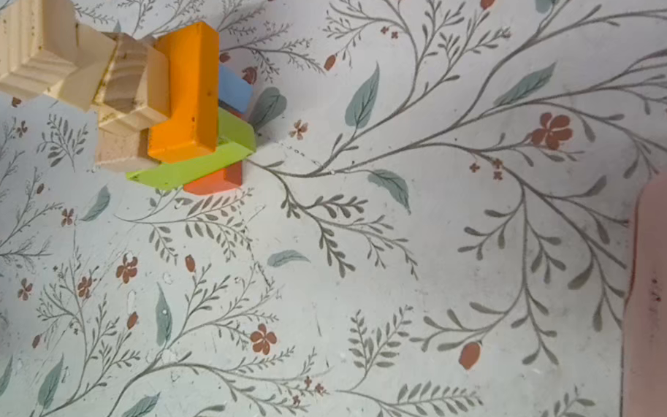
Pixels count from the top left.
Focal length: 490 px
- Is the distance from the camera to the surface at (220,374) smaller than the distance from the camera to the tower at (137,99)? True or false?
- False
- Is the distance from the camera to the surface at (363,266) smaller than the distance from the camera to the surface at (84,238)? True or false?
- True
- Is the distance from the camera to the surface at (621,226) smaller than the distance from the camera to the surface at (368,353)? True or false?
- True
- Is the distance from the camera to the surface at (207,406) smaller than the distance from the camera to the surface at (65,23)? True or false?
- False
